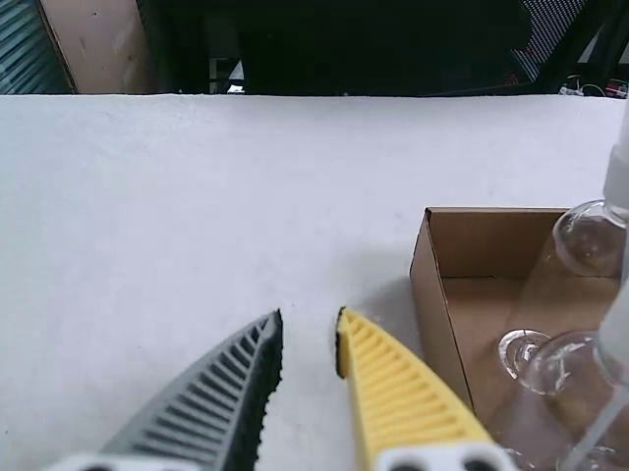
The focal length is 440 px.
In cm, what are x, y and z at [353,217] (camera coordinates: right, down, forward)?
(2.6, -1.4, 31.2)

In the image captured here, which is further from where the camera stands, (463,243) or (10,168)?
(10,168)

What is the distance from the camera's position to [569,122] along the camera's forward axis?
0.40 meters

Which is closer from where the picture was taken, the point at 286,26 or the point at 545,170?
the point at 545,170

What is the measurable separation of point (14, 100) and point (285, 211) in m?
0.31

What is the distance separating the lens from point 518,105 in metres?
0.43

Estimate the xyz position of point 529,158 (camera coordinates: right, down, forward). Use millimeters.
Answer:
(172, -63, 360)

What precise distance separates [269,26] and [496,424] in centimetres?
55.9

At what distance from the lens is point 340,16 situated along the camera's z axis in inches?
21.12

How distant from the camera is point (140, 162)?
358mm

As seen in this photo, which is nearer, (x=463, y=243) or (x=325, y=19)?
(x=463, y=243)

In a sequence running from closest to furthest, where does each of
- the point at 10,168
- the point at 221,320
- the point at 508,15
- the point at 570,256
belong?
the point at 570,256, the point at 221,320, the point at 10,168, the point at 508,15

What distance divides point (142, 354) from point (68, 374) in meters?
0.04

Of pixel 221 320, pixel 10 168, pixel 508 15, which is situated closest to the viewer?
pixel 221 320

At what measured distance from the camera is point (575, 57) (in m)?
0.60

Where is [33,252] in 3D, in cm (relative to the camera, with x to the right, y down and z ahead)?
(-18.0, 1.0, 28.3)

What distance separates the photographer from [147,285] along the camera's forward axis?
0.27m

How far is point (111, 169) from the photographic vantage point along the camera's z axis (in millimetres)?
350

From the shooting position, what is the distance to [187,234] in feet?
0.98

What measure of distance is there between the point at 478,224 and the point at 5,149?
37.3 cm

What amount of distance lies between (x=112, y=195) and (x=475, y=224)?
0.826 ft

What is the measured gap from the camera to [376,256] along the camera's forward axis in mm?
285

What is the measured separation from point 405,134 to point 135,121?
24.3 centimetres
